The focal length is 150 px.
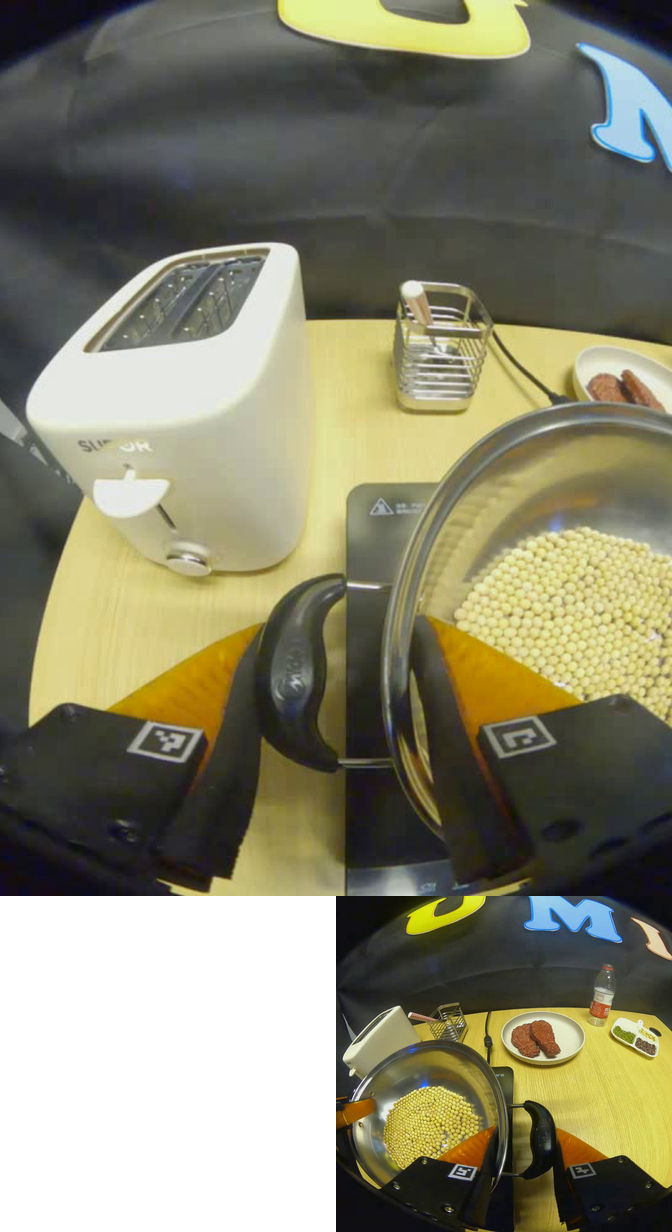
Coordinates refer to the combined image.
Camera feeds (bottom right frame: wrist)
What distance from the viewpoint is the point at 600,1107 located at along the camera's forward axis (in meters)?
0.229

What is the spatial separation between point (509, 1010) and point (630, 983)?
507 mm

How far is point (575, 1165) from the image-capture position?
57 millimetres

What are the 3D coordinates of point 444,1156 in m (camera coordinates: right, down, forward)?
(-0.043, 0.071, 0.078)

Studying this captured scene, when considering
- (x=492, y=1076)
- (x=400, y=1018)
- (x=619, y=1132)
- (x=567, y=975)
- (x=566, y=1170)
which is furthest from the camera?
(x=567, y=975)

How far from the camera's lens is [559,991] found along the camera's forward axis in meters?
0.447

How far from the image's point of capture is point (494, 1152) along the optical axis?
9.9 cm

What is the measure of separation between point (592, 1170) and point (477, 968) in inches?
21.73

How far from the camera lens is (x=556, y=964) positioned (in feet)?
1.194

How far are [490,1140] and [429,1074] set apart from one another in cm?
17.1

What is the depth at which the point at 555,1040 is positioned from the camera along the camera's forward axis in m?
0.366

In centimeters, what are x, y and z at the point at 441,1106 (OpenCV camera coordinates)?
(-9.4, 7.0, 20.3)

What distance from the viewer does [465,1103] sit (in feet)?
0.654

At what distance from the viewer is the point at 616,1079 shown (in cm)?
25.9

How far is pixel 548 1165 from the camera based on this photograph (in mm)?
84

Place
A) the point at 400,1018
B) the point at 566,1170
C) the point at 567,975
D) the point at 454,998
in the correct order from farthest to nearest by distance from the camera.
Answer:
the point at 454,998 > the point at 567,975 > the point at 400,1018 > the point at 566,1170

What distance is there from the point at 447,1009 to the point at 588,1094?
497 millimetres

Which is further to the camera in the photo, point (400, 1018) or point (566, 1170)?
point (400, 1018)

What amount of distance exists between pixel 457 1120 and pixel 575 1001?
556 millimetres

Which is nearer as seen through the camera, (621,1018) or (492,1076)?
(492,1076)

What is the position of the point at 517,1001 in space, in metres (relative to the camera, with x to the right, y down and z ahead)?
(0.043, -0.254, 0.499)

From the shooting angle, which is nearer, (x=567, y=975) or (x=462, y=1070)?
(x=462, y=1070)

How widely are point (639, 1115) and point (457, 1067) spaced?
13.63 inches
